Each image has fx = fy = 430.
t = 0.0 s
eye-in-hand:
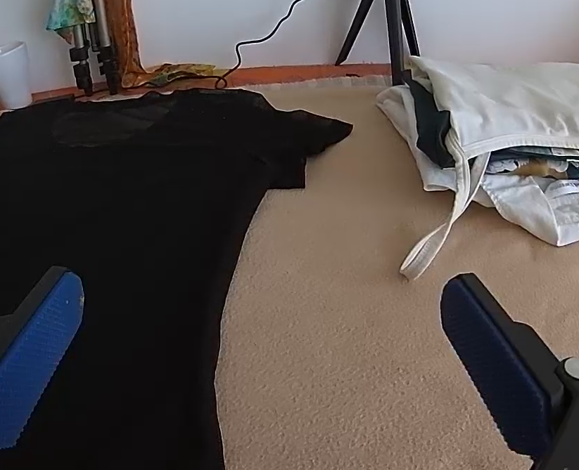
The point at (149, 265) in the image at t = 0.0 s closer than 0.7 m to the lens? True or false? true
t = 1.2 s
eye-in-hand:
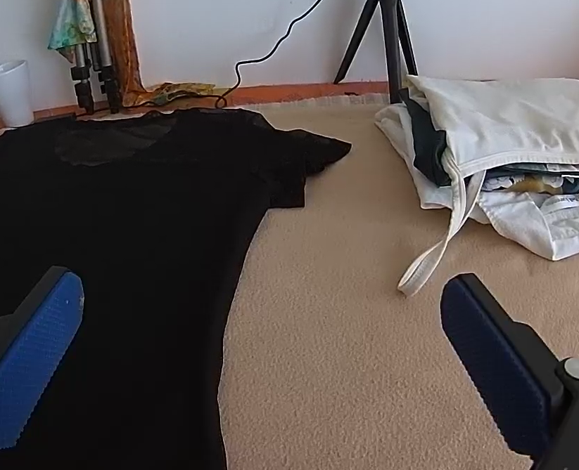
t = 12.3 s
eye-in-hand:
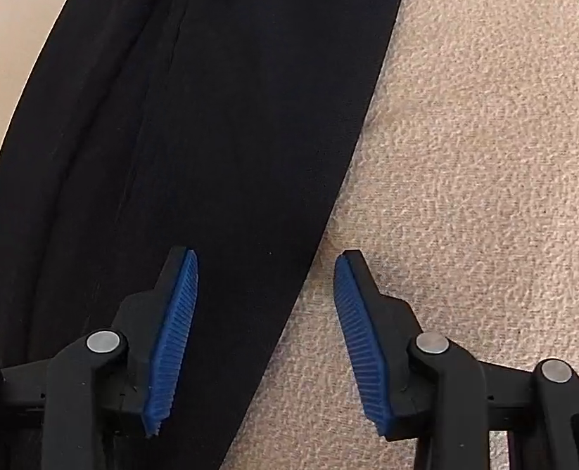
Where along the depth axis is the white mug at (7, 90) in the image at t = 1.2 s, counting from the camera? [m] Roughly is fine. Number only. 0.53
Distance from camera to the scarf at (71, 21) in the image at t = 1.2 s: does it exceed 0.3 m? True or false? true
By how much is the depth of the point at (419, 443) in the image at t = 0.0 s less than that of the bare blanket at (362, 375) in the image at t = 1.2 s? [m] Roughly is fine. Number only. 0.05
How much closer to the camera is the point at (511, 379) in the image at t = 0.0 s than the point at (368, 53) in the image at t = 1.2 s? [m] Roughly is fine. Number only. 0.53
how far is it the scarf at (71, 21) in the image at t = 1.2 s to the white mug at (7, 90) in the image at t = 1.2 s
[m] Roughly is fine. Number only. 0.16
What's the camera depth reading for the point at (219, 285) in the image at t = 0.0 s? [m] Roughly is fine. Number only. 0.28
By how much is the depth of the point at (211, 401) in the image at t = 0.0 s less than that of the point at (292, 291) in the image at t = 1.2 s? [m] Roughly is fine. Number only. 0.08
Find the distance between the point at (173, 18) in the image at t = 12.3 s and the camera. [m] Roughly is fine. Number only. 0.17
